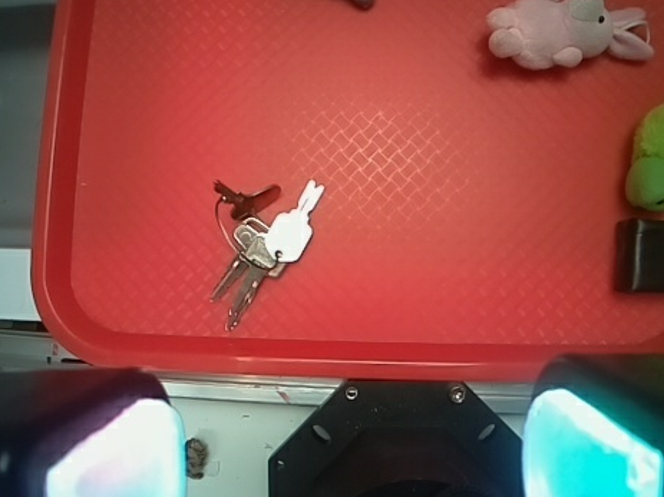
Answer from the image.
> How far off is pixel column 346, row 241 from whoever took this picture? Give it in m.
Roughly 0.293 metres
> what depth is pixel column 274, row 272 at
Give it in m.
Roughly 0.288 metres
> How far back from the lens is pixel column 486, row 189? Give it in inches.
Roughly 11.5 inches
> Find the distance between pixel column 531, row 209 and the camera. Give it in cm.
Roughly 29.0 centimetres
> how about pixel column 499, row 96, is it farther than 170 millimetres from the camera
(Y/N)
Y
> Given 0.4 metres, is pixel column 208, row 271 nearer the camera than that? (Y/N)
Y
